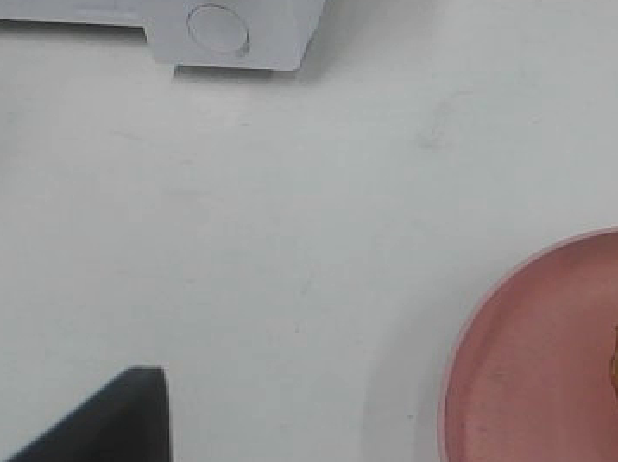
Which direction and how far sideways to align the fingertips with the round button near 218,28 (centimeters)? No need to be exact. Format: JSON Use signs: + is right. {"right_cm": -10}
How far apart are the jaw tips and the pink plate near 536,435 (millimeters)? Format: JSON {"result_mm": 266}
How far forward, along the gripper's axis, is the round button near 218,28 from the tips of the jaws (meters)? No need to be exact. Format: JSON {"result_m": 0.42}
